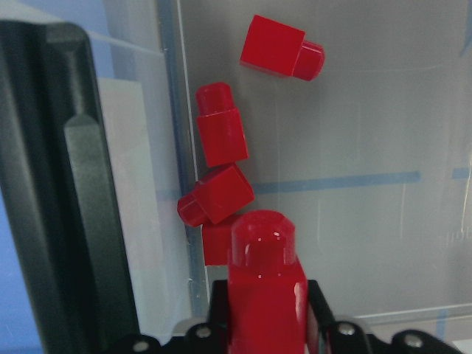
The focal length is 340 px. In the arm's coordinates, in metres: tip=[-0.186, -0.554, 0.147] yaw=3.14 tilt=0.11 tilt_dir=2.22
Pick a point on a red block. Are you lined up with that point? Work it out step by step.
Red block: pixel (262, 287)
Going straight down, the gripper lands at: (264, 301)
Offset right in the image ~ -0.003 m
Offset up in the image ~ 0.019 m
Image right, in the arm's axes = (cos(yaw), sin(yaw)) = (cos(3.14), sin(3.14)) = (-1.000, 0.002)
Image up, in the arm's axes = (-sin(yaw), cos(yaw)) = (-0.002, -1.000)
Move = offset right * image right + offset up * image up = -0.003 * (-1.000, 0.002) + 0.019 * (-0.002, -1.000) = (0.003, -0.019) m
Goal = tip + move = (-0.186, -0.554) + (0.003, -0.019) = (-0.183, -0.573) m
Length of the move = sqrt(0.003**2 + (-0.019)**2) = 0.019 m
Lined up (within 0.02 m)? 0.019 < 0.02, so yes
